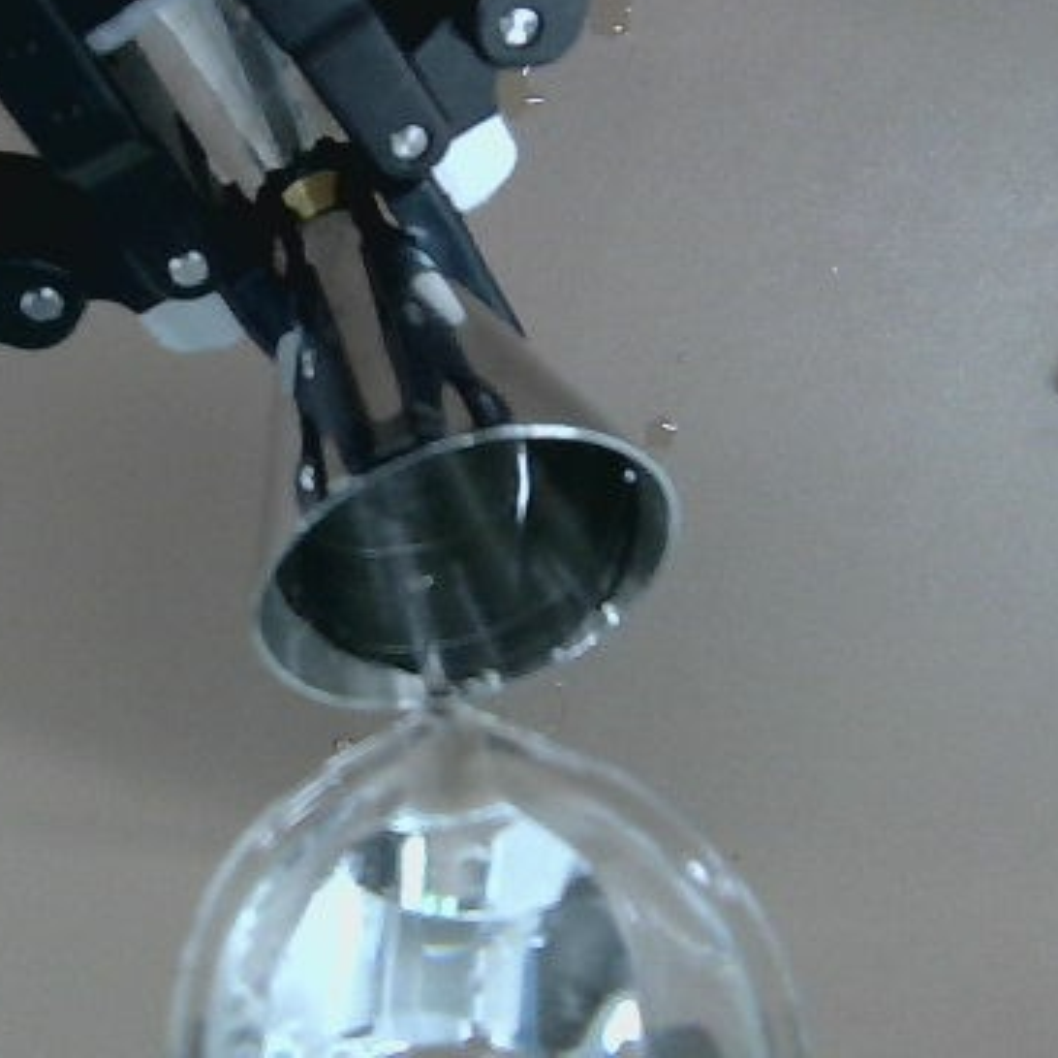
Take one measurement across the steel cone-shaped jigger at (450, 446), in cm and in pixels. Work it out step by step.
True span ≈ 3.8 cm
Edges: (299, 437), (650, 459)
Apparent span = √((650 − 299)² + (459 − 437)²) = 352 px
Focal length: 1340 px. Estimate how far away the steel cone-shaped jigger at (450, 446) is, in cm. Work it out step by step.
Distance = focal length × true span ÷ apparent span = 1340 × 3.8 ÷ 352 = 14.5 cm
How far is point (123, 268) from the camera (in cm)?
17.0
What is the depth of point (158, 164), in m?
0.160
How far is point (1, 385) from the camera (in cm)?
42.8
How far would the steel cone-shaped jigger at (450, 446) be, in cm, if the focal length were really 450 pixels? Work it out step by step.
Distance = focal length × true span ÷ apparent span = 450 × 3.8 ÷ 352 = 4.9 cm
